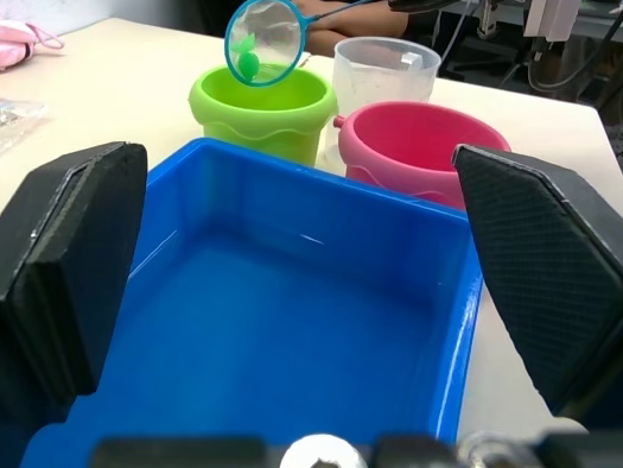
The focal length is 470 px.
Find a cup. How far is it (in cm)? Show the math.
Location: (280, 118)
Edges: (193, 85), (326, 123)
Size in the image = sqrt((326 - 193)^2 + (123 - 85)^2) = 138 px
Physical size ≈ 10.7 cm
Distance = focal length * physical size / size in the image = 470 * 10.7 / 138 = 36.4 cm
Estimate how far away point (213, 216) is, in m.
0.333
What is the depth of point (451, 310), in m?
0.221
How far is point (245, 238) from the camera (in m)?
0.327
